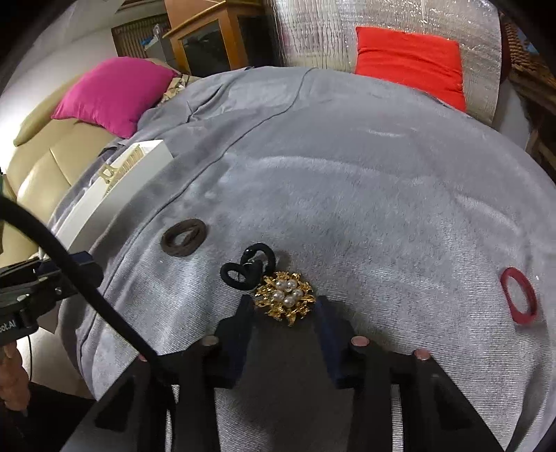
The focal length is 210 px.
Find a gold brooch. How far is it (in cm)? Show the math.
Pixel: (288, 295)
Endpoints: (271, 316), (299, 273)
Apparent size = √((299 − 271)² + (316 − 273)²) = 51 px
Real size ≈ 3.2 cm
Depth = focal length × real size / apparent size = 210 × 3.2 / 51 = 13.2 cm
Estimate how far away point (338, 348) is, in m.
0.074
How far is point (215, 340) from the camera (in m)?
0.078
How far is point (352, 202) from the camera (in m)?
0.173
